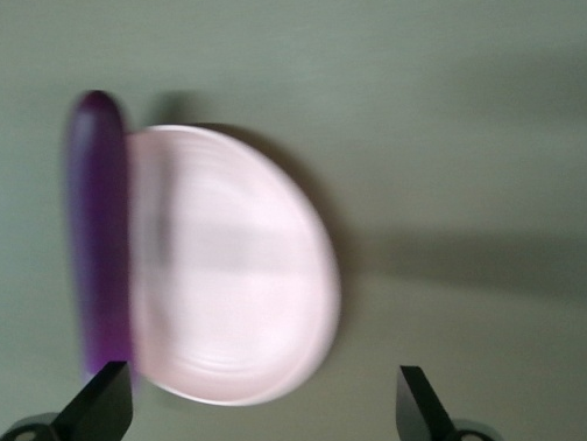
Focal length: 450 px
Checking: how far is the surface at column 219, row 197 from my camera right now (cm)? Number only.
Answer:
29.1
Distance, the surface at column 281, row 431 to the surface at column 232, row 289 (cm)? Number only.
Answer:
12.0
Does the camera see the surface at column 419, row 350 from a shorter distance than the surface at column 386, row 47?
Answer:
no
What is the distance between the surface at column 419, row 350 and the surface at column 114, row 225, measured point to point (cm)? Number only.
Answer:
20.1
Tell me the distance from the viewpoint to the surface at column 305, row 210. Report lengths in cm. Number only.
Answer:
26.3
